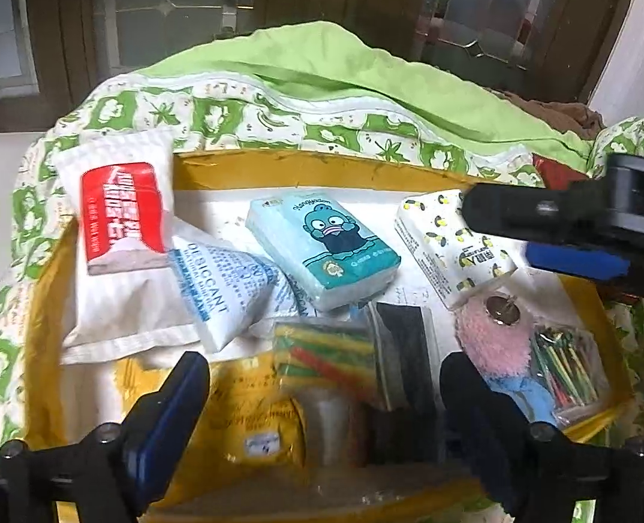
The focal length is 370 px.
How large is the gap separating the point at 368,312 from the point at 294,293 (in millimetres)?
37

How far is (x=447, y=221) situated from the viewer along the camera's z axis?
0.222 m

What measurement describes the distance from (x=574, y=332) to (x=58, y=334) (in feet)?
0.859

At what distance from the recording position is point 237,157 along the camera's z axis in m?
0.207

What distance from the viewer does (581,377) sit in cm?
16.0

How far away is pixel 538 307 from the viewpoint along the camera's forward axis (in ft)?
0.692

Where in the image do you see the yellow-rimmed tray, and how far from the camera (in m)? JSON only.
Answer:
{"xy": [39, 286], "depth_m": 0.128}

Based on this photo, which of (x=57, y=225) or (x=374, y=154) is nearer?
(x=57, y=225)

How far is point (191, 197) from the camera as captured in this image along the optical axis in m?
0.219

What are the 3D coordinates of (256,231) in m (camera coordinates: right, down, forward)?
(-0.036, -0.016, 0.197)

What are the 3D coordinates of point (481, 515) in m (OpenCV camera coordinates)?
(0.077, 0.125, 0.136)

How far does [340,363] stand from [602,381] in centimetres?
16.6

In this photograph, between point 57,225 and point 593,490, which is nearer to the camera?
point 593,490

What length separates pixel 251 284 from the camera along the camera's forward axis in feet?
0.512

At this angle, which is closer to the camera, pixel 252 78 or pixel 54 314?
pixel 54 314

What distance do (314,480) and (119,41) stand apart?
3.907 feet

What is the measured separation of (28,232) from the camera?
0.218 meters

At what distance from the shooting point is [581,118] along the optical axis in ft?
1.537
